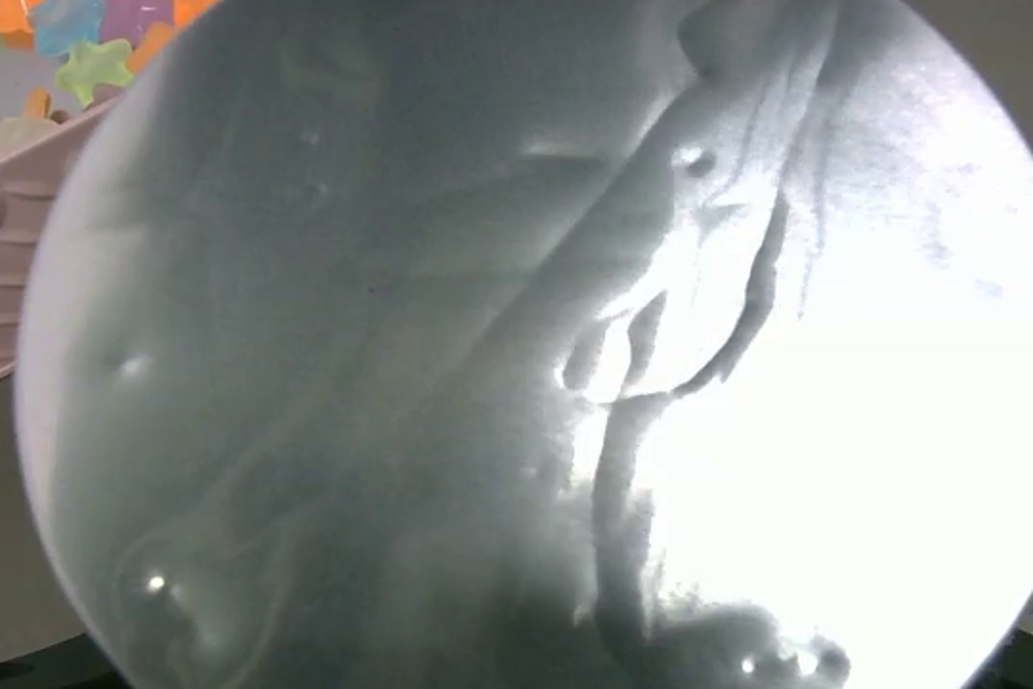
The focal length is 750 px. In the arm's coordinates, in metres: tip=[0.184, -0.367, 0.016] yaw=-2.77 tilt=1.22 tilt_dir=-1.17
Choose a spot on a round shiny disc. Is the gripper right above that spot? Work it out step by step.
Round shiny disc: at (545, 417)
Where the gripper would land: (558, 534)
Error right in the image ≈ 0.007 m
Error up in the image ≈ -0.012 m, after correcting for the viewing angle (in raw pixels, the point is above the landing spot)
Image right, in the arm's axes = (cos(yaw), sin(yaw)) = (cos(-2.77), sin(-2.77)) = (-0.932, -0.363)
Image up, in the arm's axes = (-sin(yaw), cos(yaw)) = (0.363, -0.932)
Move = error right × image right + error up × image up = 0.007 × (-0.932, -0.363) + (-0.012) × (0.363, -0.932) = (-0.011, 0.009) m
Target = tip + move = (0.184, -0.367) + (-0.011, 0.009) = (0.173, -0.358) m
Distance to move = √((-0.011)² + 0.009²) = 0.014 m
Lined up (within 0.02 m)? 0.014 < 0.02, so yes
